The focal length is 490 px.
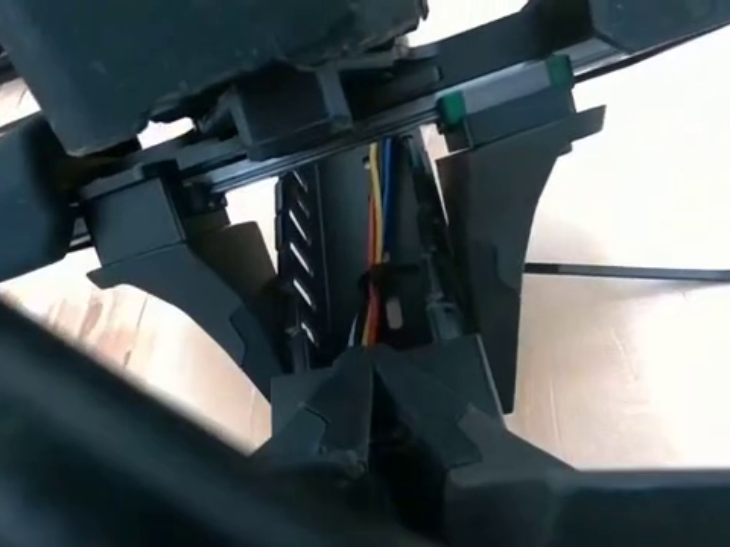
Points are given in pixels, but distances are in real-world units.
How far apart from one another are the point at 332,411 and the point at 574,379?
0.094 metres

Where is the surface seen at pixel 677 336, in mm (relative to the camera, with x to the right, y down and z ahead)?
(84, 17, 139)

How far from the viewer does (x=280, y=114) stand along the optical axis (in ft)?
0.289

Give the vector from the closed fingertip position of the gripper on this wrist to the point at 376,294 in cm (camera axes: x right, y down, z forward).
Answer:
(0.2, -1.3, 4.1)

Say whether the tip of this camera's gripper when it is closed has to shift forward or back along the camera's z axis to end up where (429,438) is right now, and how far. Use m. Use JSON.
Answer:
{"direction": "back", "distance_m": 0.044}

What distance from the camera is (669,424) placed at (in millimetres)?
129

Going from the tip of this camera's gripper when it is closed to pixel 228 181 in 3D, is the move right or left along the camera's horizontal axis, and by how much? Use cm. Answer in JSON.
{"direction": "left", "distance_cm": 3.5}

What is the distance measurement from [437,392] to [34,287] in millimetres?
229

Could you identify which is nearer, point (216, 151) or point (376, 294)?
point (216, 151)

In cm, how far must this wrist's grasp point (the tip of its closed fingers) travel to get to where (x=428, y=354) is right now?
1.3

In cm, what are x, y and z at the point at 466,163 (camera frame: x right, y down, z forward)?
(2.1, -2.4, 10.8)

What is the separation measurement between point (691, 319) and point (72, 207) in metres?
0.164

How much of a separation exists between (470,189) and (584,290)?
6.5 cm

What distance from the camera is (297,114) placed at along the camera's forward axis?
8.8 cm

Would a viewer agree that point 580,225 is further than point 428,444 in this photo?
Yes

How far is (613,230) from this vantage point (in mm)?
160

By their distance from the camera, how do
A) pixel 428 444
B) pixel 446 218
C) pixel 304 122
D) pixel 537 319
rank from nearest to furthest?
pixel 428 444 < pixel 304 122 < pixel 446 218 < pixel 537 319

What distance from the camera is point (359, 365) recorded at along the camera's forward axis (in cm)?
9.1

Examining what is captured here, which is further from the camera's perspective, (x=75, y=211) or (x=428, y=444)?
(x=75, y=211)

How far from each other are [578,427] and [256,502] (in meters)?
0.122

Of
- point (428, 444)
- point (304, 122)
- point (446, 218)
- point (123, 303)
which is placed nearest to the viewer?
point (428, 444)

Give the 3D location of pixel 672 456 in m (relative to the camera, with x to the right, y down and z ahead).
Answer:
(0.075, 0.045, 0.126)

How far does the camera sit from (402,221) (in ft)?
0.513

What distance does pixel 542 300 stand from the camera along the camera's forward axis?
0.155 metres

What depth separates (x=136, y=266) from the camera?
10.9cm

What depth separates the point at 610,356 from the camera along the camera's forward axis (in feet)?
0.463

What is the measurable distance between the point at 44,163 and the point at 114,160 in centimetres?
1.6
